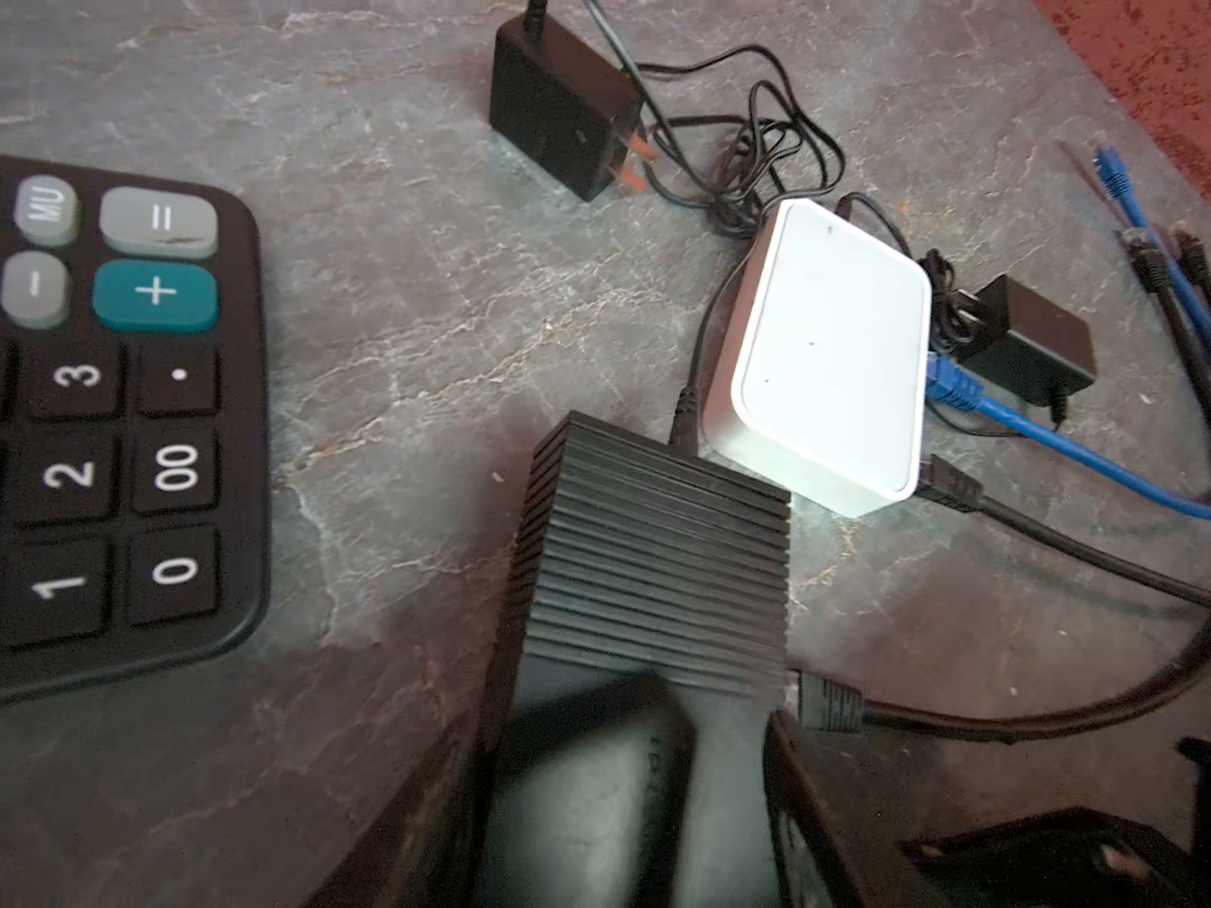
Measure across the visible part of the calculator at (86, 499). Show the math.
Real size ≈ 11.7 cm
Edge pixels: (86, 168), (86, 682)
Apparent size = 682 − 168 = 514 px
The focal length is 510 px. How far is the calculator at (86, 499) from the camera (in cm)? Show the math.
Distance = focal length × real size / apparent size = 510 × 11.7 / 514 = 11.6 cm
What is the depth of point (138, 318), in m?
0.119
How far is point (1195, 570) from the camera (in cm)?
23.3
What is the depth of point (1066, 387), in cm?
22.8
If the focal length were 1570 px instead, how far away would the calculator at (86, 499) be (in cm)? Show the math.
Distance = focal length × real size / apparent size = 1570 × 11.7 / 514 = 35.7 cm
